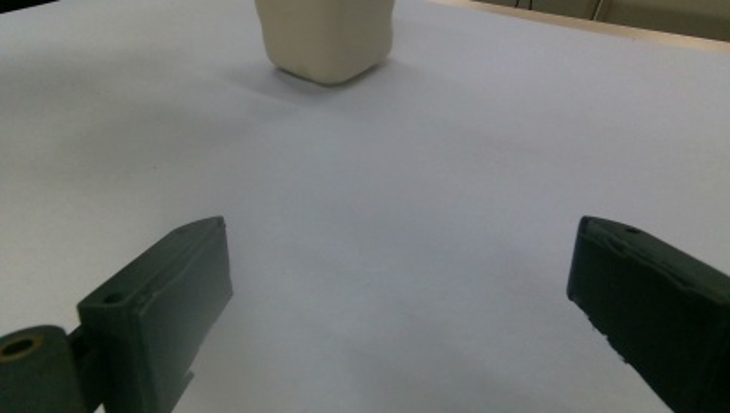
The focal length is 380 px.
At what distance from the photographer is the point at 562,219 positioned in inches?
6.84

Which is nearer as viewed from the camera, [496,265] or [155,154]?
[496,265]

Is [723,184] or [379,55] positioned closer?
[723,184]

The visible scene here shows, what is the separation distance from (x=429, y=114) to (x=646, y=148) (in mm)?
126

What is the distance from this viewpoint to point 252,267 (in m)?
0.158

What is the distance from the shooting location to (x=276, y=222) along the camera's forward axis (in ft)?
0.579

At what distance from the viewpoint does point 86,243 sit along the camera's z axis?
17.0 cm

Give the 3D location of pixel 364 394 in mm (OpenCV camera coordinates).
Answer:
(0, 61, 120)

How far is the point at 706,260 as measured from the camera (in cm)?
15.5

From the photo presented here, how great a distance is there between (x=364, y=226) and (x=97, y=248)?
4.75 inches

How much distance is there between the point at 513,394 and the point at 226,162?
0.177m

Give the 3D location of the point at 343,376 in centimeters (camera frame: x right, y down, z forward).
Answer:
(-0.7, 5.7, 12.5)

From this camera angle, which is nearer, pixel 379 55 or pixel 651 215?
pixel 651 215

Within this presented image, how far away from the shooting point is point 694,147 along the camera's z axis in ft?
0.694

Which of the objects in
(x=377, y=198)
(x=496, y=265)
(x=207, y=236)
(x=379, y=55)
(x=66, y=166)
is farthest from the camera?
(x=379, y=55)

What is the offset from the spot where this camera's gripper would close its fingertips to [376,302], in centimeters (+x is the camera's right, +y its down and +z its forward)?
(-0.4, 3.1, 3.2)

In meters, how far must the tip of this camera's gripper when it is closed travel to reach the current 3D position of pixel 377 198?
0.075

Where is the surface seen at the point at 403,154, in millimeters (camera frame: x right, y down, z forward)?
(22, -29, 213)

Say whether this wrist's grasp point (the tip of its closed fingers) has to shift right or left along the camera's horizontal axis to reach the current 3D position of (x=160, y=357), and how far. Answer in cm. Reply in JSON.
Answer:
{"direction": "left", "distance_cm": 4.2}

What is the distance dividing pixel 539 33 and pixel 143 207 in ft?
1.137

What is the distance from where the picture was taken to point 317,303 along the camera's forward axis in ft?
0.475

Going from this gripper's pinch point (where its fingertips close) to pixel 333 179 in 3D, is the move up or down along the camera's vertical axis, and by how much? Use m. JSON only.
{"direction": "up", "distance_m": 0.020}

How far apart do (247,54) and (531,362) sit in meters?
0.310

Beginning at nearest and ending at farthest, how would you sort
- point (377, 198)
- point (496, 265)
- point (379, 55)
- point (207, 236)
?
1. point (207, 236)
2. point (496, 265)
3. point (377, 198)
4. point (379, 55)

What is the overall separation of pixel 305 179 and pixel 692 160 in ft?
0.691

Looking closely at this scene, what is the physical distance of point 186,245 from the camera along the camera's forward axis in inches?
2.88

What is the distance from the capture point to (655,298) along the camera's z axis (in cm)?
6.8
